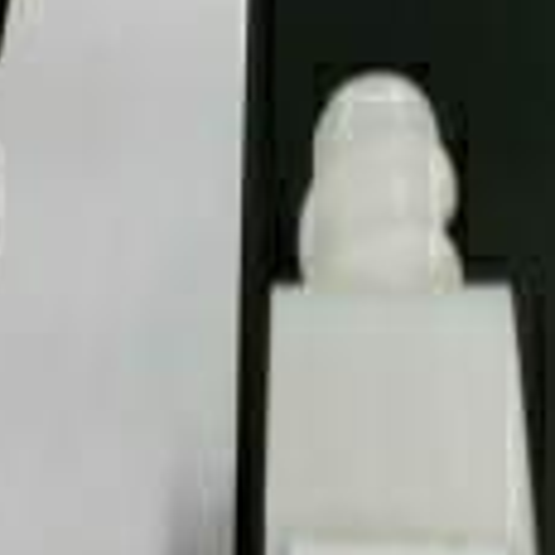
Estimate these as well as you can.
camera to the spot at (21, 137) distance pls
Use a full sentence. Along the camera's viewing axis, the spot at (21, 137) is 5.7 inches out.
From where the camera is, is the spot at (374, 50) the more distant one compared to the spot at (330, 465)? yep
The spot at (528, 45) is how far from the camera? Use a full sentence. The spot at (528, 45) sits 5.8 inches from the camera.
Using depth, how far is the spot at (354, 21) from the spot at (374, 50)? Reply in plain English. Straight-line distance, the spot at (354, 21) to the spot at (374, 50): 0.2 inches.
